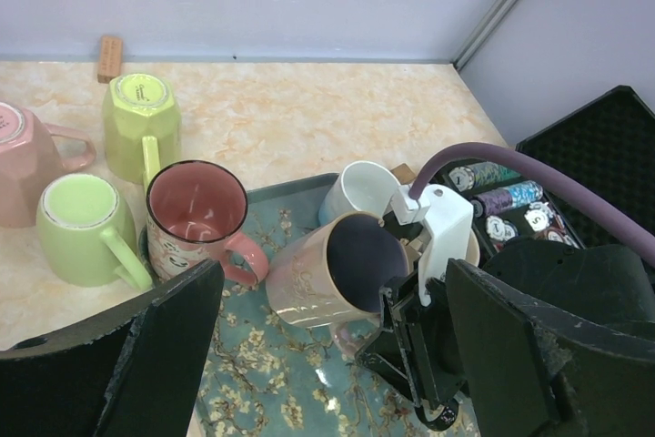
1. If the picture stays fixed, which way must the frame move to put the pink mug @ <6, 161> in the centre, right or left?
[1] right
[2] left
2
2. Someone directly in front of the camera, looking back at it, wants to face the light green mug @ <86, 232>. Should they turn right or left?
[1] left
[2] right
2
